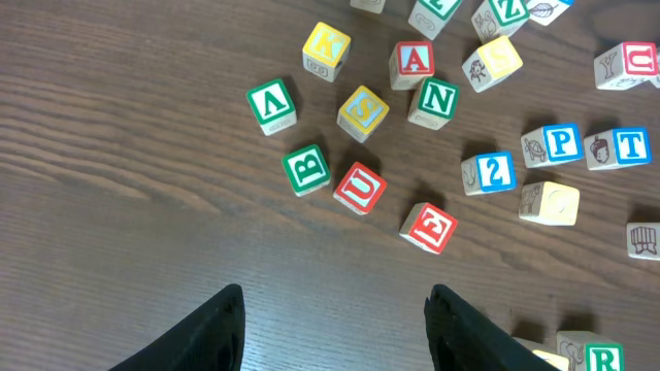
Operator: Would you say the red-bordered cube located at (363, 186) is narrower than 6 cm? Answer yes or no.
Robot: Yes.
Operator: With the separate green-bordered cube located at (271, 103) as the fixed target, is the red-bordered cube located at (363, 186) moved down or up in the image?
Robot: Up.
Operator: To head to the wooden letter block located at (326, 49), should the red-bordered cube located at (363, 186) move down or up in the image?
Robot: Up.
